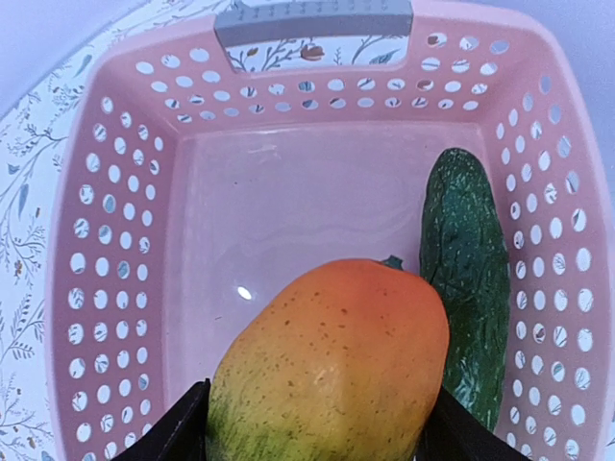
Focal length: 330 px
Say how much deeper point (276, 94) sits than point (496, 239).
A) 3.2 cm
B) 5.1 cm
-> A
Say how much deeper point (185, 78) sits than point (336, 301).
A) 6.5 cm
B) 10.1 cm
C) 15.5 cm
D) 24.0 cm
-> A
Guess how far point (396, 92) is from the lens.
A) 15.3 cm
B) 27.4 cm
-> A
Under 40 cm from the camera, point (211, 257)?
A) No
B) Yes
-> B
